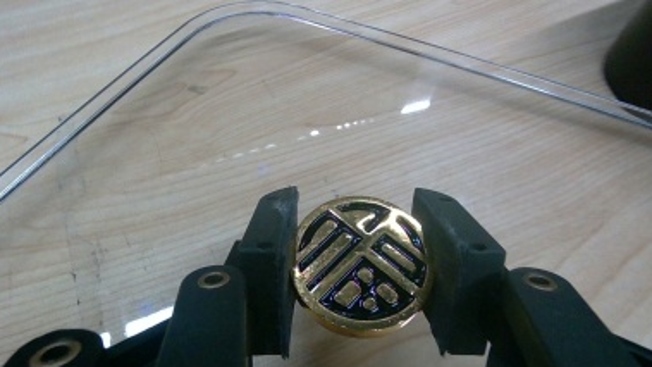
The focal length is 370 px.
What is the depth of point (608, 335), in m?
0.057
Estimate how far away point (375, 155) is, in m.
0.158
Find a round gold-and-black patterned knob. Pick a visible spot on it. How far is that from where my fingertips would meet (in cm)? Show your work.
Where the fingertips would meet: at (351, 231), depth ≈ 11.4 cm
Round gold-and-black patterned knob: at (362, 278), depth ≈ 8.3 cm
Forward = object depth − fingertip depth = 8.3 − 11.4 = -3.1 cm
Right of the fingertips ≈ 0.0 cm
Down from the fingertips ≈ 0.8 cm
Distance = √(forward² + right² + down²) = √((-3.1)² + 0.0² + 0.8²) = 3.2 cm
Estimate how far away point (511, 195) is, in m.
0.145
